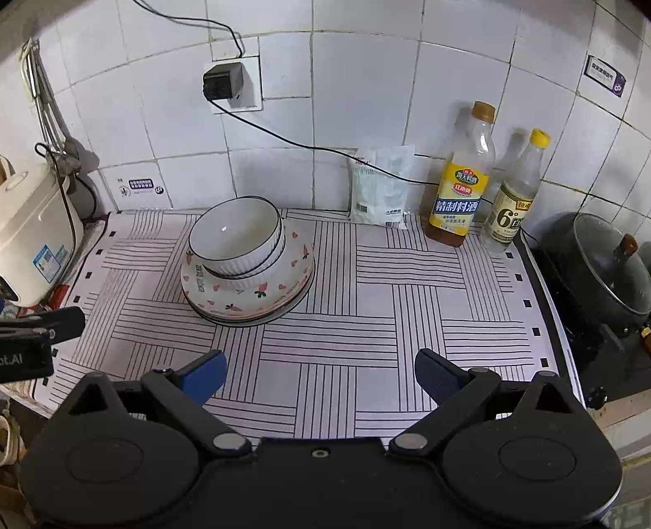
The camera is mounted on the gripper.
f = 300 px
Input: How far is the spot at pixel (571, 358) from me, looking through this camera?
Output: 37.7cm
Input: checking depth order, the spot at pixel (475, 130) or the spot at pixel (439, 197) nearer the camera?
Output: the spot at pixel (475, 130)
Input: What's the distance to the spot at pixel (524, 371) from the camera position?
Output: 37.6cm
